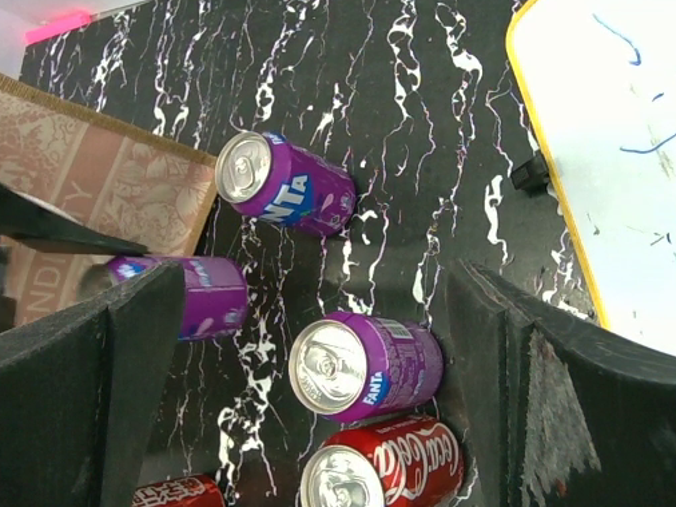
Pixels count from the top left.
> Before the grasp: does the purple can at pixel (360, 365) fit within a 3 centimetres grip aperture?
no
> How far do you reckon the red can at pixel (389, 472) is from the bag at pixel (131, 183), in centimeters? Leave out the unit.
35
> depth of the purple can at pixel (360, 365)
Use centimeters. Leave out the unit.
30
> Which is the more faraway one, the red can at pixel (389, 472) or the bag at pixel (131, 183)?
bag
